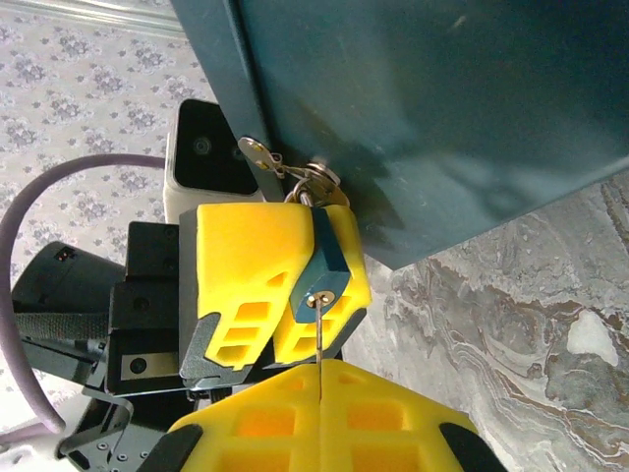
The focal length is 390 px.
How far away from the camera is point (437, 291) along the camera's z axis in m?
0.262

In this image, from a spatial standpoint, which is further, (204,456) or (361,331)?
(361,331)

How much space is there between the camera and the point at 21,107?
667 millimetres

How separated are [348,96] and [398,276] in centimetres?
28.1

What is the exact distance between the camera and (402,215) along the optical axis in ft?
0.346

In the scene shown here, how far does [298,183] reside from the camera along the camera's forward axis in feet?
0.375

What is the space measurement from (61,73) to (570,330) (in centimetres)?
83.6

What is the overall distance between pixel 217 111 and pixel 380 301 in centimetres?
25.5

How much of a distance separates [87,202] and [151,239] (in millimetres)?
621

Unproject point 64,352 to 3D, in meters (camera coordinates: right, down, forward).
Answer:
(-0.139, 0.064, 0.210)

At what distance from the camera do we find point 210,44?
0.235ft

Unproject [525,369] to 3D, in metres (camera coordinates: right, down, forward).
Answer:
(0.095, 0.060, 0.173)

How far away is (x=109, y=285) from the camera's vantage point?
0.691 ft

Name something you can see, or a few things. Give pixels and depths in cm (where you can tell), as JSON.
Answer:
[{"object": "dark blue box", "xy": [423, 108], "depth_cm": 6.0}, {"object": "thin key", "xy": [319, 336], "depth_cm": 10.7}, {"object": "purple cable", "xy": [15, 218]}, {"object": "teal padlock", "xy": [325, 262], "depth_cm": 9.8}]

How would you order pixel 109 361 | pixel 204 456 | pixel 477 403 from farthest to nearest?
pixel 477 403 > pixel 109 361 > pixel 204 456

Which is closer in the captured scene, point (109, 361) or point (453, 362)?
point (109, 361)

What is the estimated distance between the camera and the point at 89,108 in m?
0.685

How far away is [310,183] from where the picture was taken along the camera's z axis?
11.2cm
